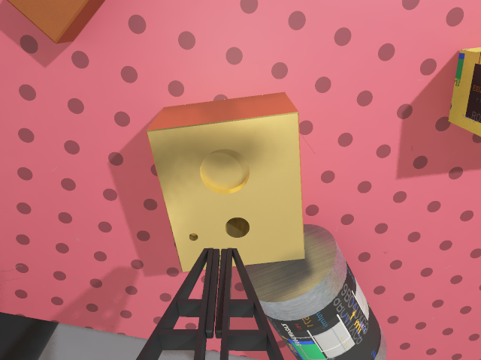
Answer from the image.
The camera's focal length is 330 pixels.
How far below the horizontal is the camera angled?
64 deg
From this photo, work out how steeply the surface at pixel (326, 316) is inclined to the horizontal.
15 deg
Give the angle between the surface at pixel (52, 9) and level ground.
0 deg
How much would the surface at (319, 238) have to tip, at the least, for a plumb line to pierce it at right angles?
90 deg
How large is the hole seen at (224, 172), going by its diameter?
2 cm
